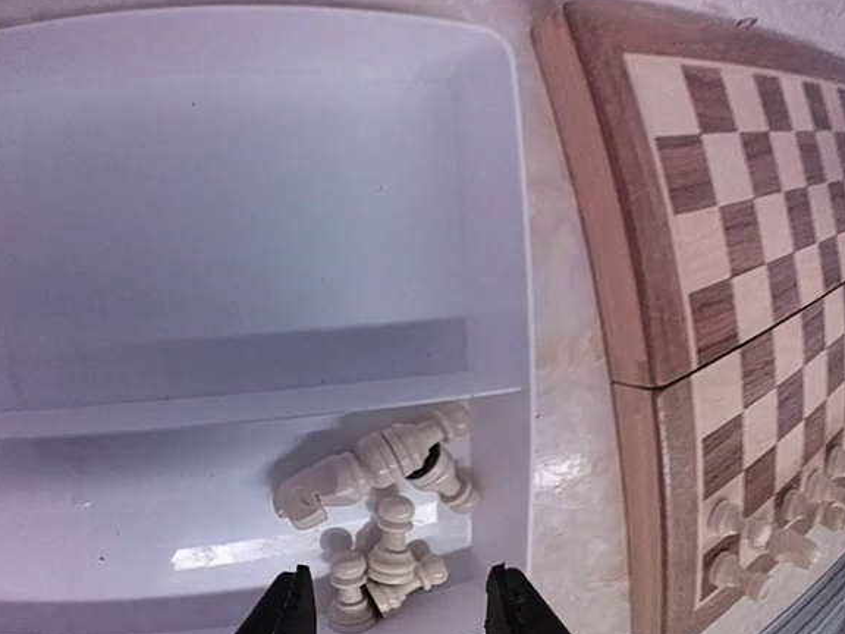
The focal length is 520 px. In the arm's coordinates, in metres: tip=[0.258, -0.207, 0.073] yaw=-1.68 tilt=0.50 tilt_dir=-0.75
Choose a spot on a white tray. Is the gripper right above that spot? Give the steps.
White tray: pixel (236, 219)
Going straight down, the gripper lands at: (339, 499)
Error right in the picture ≈ -0.026 m
Error up in the picture ≈ 0.083 m
Picture right, in the arm's axes = (cos(yaw), sin(yaw)) = (cos(-1.68), sin(-1.68)) = (-0.109, -0.994)
Picture up, in the arm's axes = (-sin(yaw), cos(yaw)) = (0.994, -0.109)
Move = error right × picture right + error up × picture up = -0.026 × (-0.109, -0.994) + 0.083 × (0.994, -0.109) = (0.085, 0.017) m
Goal = tip + move = (0.258, -0.207) + (0.085, 0.017) = (0.343, -0.190) m
Length of the move = √(0.085² + 0.017²) = 0.087 m
Lined up (within 0.02 m)? 0.087 ≥ 0.02, so no
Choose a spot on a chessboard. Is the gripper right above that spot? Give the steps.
Chessboard: pixel (709, 131)
Going straight down, the gripper lands at: (339, 499)
Error right in the picture ≈ 0.151 m
Error up in the picture ≈ 0.127 m
Picture right, in the arm's axes = (cos(yaw), sin(yaw)) = (cos(-1.68), sin(-1.68)) = (-0.109, -0.994)
Picture up, in the arm's axes = (-sin(yaw), cos(yaw)) = (0.994, -0.109)
Move = error right × picture right + error up × picture up = 0.151 × (-0.109, -0.994) + 0.127 × (0.994, -0.109) = (0.110, -0.164) m
Goal = tip + move = (0.258, -0.207) + (0.110, -0.164) = (0.368, -0.371) m
Length of the move = √(0.110² + (-0.164)²) = 0.197 m
Lined up (within 0.02 m)? 0.197 ≥ 0.02, so no
